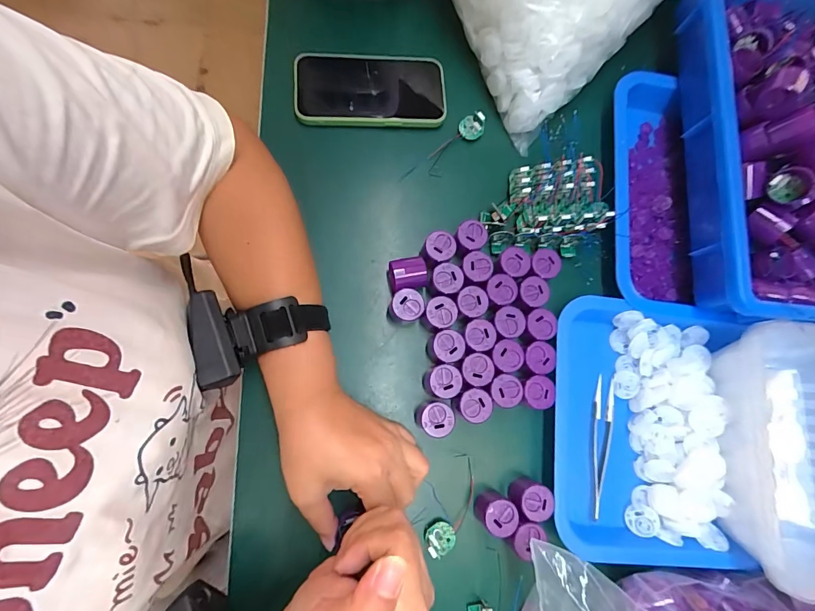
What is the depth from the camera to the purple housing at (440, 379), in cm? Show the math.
Edges: (423, 381), (462, 381)
True size across the line of sight: about 3.5 cm
Size in the image = 462 - 423 = 39 px
Focal length: about 400 px
Distance from the camera = focal length * true size / size in the image = 400 * 3.5 / 39 = 35.9 cm
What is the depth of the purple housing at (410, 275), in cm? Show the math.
Edges: (387, 277), (427, 269)
True size across the line of sight: about 3.8 cm
Size in the image = sqrt((427 - 387)^2 + (277 - 269)^2) = 41 px
Distance from the camera = focal length * true size / size in the image = 400 * 3.8 / 41 = 37.1 cm
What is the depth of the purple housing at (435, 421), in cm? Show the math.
Edges: (415, 419), (455, 419)
True size across the line of sight: about 3.5 cm
Size in the image = 455 - 415 = 40 px
Distance from the camera = focal length * true size / size in the image = 400 * 3.5 / 40 = 35.0 cm
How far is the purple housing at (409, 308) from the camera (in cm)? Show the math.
Edges: (388, 307), (425, 306)
True size across the line of sight: about 3.3 cm
Size in the image = sqrt((425 - 388)^2 + (307 - 306)^2) = 37 px
Distance from the camera = focal length * true size / size in the image = 400 * 3.3 / 37 = 35.7 cm
